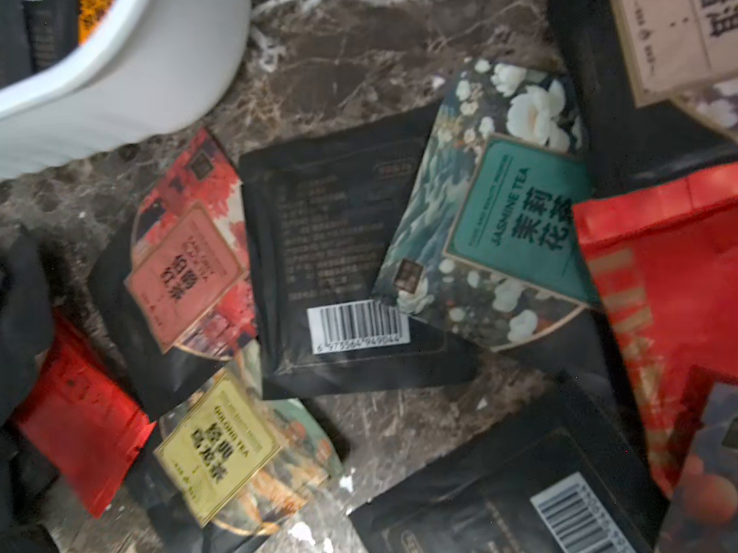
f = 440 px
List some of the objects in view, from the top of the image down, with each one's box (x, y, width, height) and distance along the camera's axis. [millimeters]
1. black tea packet: [239, 104, 239, 296], 162 mm
2. red tea packet: [13, 313, 142, 205], 198 mm

